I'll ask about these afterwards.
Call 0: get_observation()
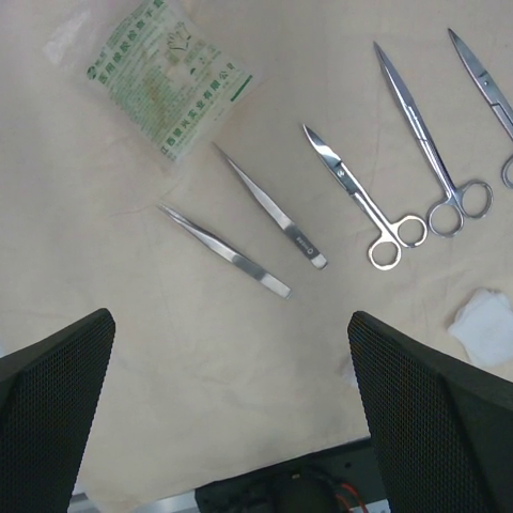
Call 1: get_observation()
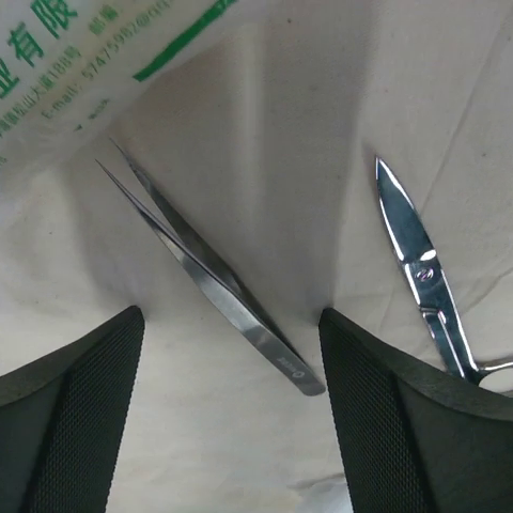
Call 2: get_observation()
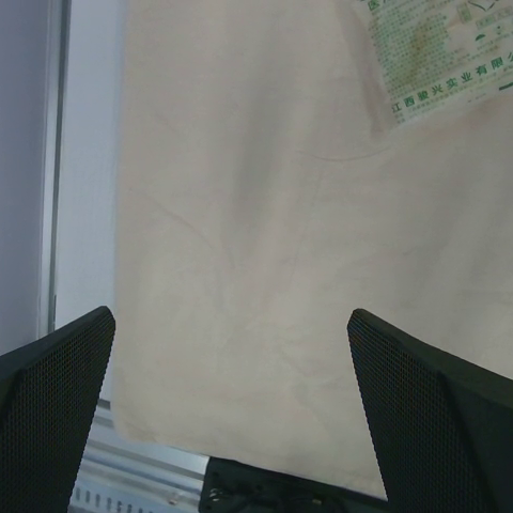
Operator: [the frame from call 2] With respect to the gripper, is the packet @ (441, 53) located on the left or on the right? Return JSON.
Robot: {"value": "right"}
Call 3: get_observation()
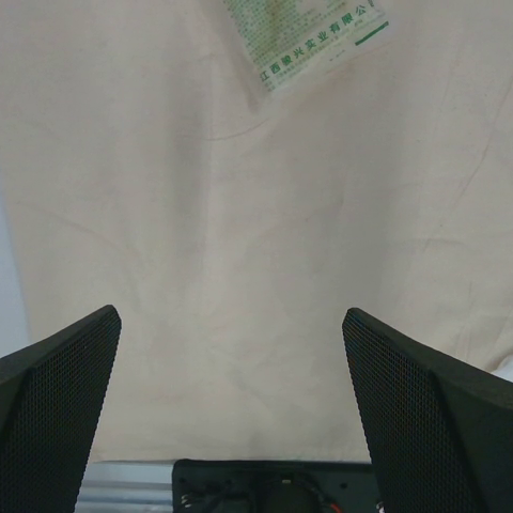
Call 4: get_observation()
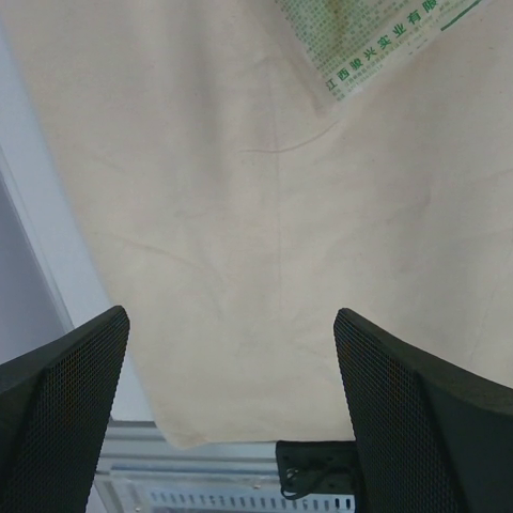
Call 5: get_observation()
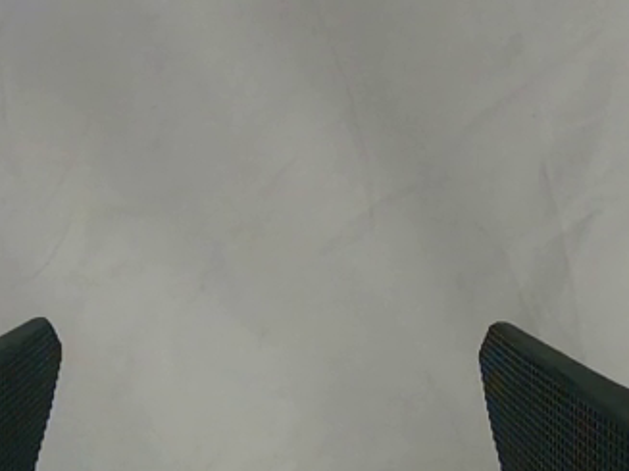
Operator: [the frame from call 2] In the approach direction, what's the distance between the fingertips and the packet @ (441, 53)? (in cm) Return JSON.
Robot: {"value_cm": 15.5}
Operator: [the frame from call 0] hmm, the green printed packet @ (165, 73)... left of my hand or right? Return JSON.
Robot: {"value": "left"}
